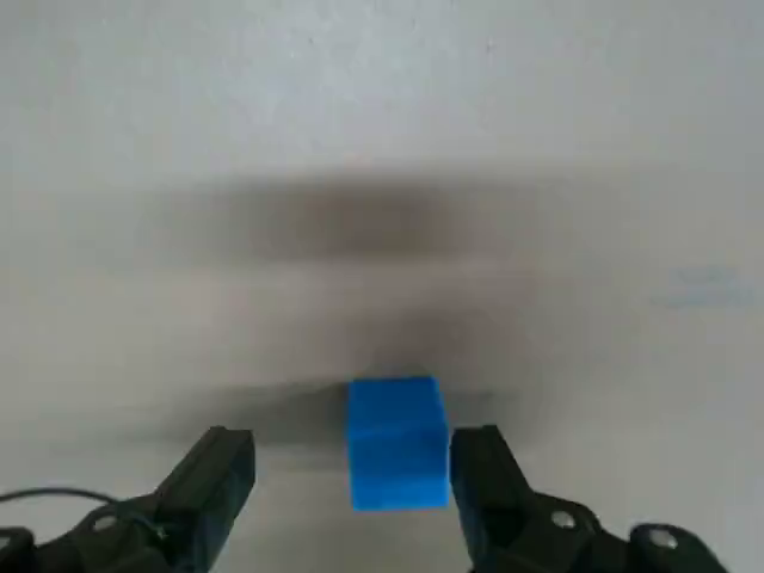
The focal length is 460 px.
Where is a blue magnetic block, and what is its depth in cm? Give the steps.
Pixel: (398, 442)
Edge pixels: (395, 378), (400, 508)
Size in the image = √((400 - 395)² + (508 - 378)²) = 130 px
Physical size ≈ 4.7 cm
Distance from the camera = focal length · physical size / size in the image = 460 · 4.7 / 130 = 16.6 cm
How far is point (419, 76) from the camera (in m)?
0.152
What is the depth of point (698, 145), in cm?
16.2
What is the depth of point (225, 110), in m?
0.153
